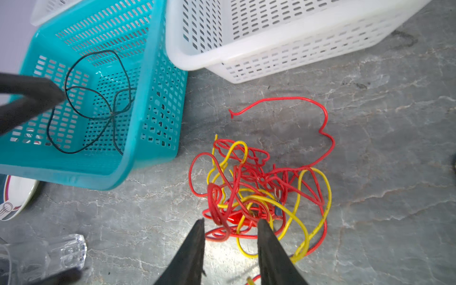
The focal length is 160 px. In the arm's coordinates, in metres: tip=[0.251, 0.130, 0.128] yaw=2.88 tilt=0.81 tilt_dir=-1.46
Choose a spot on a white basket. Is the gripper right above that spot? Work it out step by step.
White basket: at (249, 40)
Going straight down, the gripper lands at: (257, 208)
Gap right in the image ≈ 0.015 m (measured parallel to the ground, though from here the point appears left of the landing spot)
Gap up in the image ≈ 0.130 m
Image right, in the arm's axes = (cos(yaw), sin(yaw)) = (cos(2.88), sin(2.88)) = (-0.966, 0.259)
Image up, in the arm's axes = (-sin(yaw), cos(yaw)) = (-0.259, -0.966)
Move = gap right × image right + gap up × image up = 0.015 × (-0.966, 0.259) + 0.130 × (-0.259, -0.966) = (-0.048, -0.122) m
New position = tip + move = (0.251, 0.130) + (-0.048, -0.122) = (0.203, 0.008) m
Distance to move = √((-0.048)² + (-0.122)²) = 0.131 m
Lined up (within 0.02 m)? 0.131 ≥ 0.02, so no
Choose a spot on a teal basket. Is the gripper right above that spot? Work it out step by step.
Teal basket: at (121, 26)
Going straight down, the gripper lands at: (257, 208)
Gap right in the image ≈ -0.217 m
Gap up in the image ≈ 0.272 m
Image right, in the arm's axes = (cos(yaw), sin(yaw)) = (cos(2.88), sin(2.88)) = (-0.966, 0.259)
Image up, in the arm's axes = (-sin(yaw), cos(yaw)) = (-0.259, -0.966)
Move = gap right × image right + gap up × image up = -0.217 × (-0.966, 0.259) + 0.272 × (-0.259, -0.966) = (0.139, -0.319) m
New position = tip + move = (0.251, 0.130) + (0.139, -0.319) = (0.390, -0.189) m
Distance to move = √(0.139² + (-0.319)²) = 0.348 m
Lined up (within 0.02 m)? 0.348 ≥ 0.02, so no
